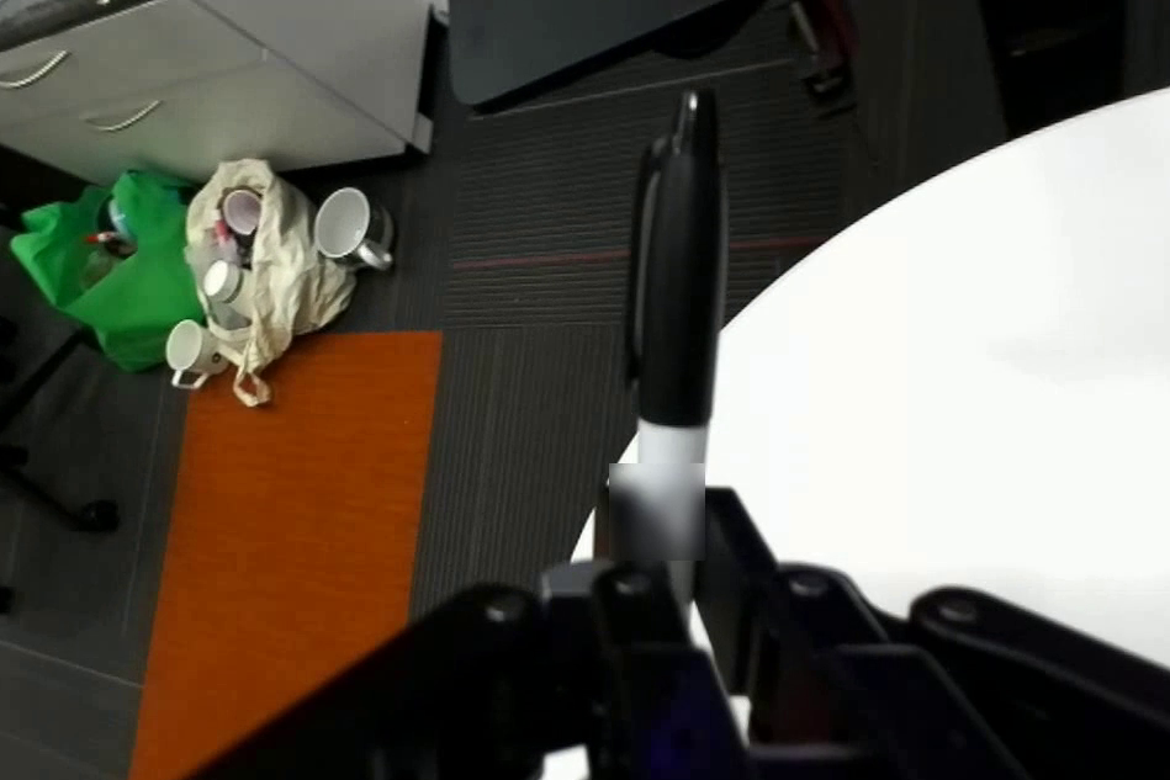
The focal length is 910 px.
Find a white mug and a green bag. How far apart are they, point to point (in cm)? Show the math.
White mug: pixel (194, 355), depth ~ 157.3 cm
Green bag: pixel (139, 300), depth ~ 156.4 cm
Offset in the image plane ~ 13.1 cm
Depth offset = 157.3 - 156.4 = 0.9 cm
Total distance = sqrt(offset in the image plane**2 + depth offset**2) = sqrt(13.1**2 + 0.9**2) = 13.1 cm
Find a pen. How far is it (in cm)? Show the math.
Pixel: (682, 201)
Edge pixels: (627, 343), (715, 350)
Size in the image = sqrt((715 - 627)**2 + (350 - 343)**2) = 88 px
Actual size ~ 1.6 cm
Distance = focal length * actual size / size in the image = 910 * 1.6 / 88 = 16.5 cm
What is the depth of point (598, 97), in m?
1.303
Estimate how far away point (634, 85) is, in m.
1.274
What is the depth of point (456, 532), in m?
1.345
